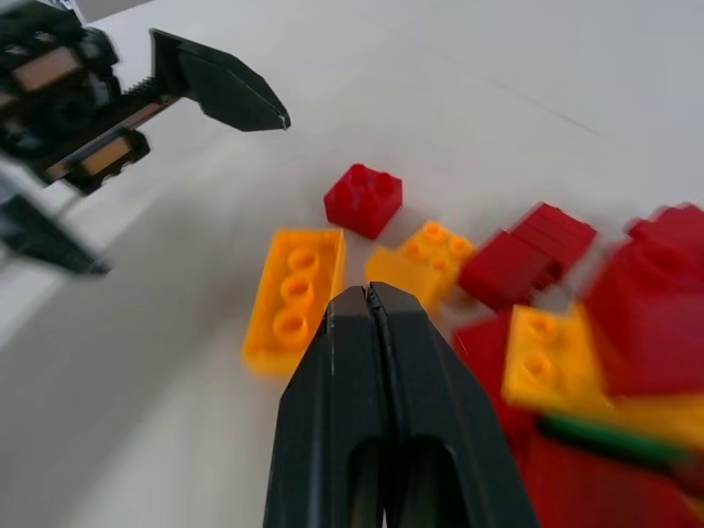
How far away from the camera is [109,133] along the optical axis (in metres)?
0.174

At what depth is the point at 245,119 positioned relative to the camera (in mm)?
173

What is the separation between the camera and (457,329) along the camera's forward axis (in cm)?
16.5

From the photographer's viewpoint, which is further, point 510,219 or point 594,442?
point 510,219

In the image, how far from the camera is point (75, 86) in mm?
159

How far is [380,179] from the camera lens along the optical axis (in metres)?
0.210

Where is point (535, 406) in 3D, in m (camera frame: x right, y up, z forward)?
(0.054, -0.041, 0.123)

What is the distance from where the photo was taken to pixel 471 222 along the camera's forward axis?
8.59 inches

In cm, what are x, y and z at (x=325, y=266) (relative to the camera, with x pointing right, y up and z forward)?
(-0.8, -0.2, 16.7)

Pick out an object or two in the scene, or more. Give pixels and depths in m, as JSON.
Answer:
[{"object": "green block", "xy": [600, 437], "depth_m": 0.119}]

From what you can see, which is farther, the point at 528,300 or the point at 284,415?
the point at 528,300

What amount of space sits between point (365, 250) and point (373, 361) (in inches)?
5.72

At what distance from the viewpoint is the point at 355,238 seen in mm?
216

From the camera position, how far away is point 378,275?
0.593 ft

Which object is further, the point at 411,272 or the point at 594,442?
the point at 411,272

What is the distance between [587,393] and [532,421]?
0.017 meters

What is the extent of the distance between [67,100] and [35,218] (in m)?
0.056
